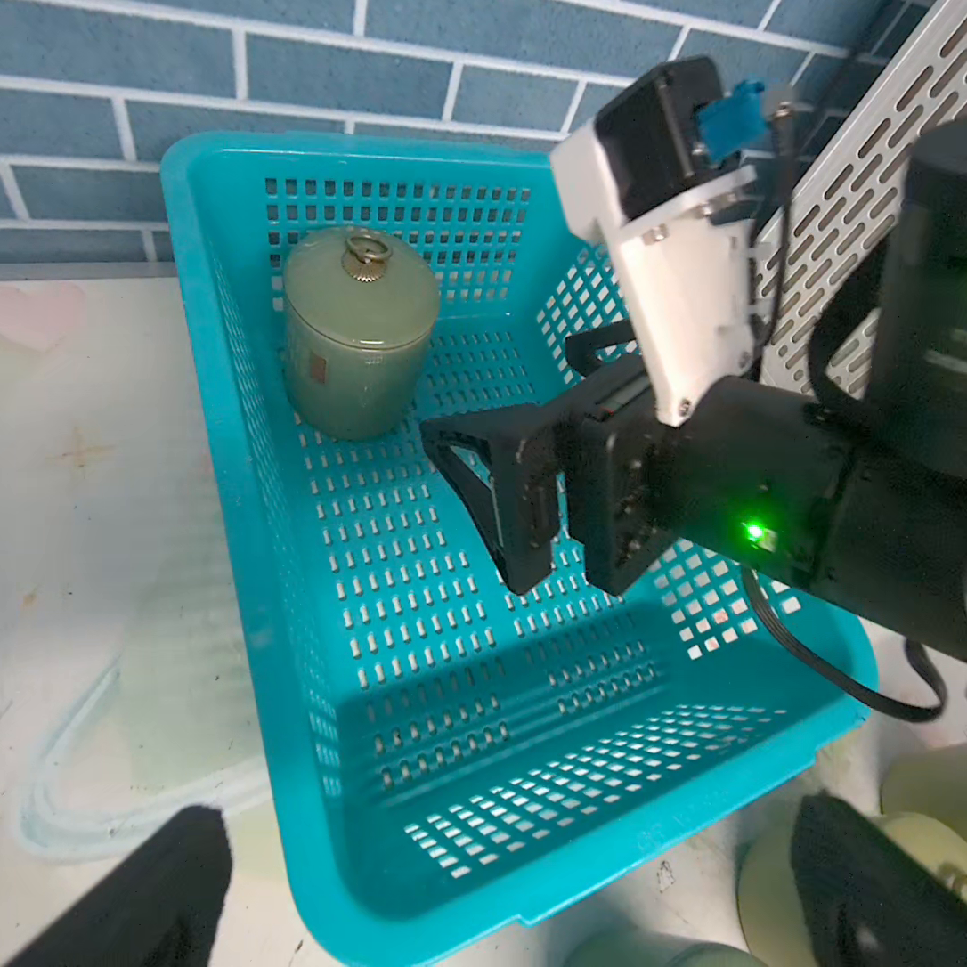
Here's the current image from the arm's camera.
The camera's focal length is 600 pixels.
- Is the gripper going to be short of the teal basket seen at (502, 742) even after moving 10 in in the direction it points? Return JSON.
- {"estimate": false}
